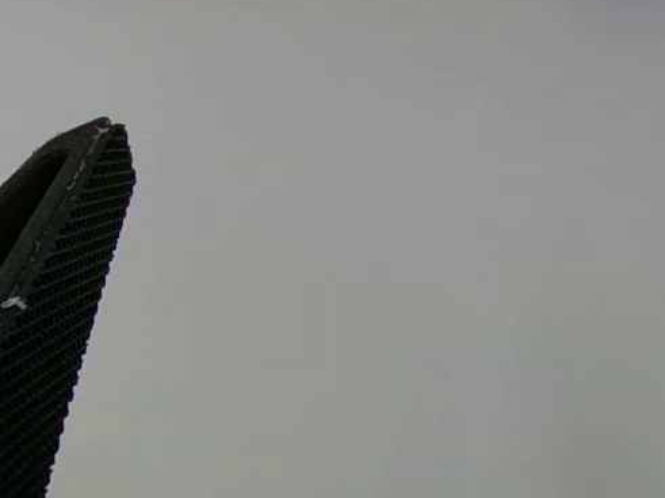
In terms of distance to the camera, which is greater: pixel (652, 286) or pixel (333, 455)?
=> Pixel (652, 286).
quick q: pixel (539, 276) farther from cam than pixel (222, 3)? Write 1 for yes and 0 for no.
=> 0
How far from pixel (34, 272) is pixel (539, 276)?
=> 22.9 centimeters.
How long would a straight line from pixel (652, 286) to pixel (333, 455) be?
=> 12.6 centimeters.
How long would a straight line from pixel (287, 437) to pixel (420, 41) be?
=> 23.1 centimeters.
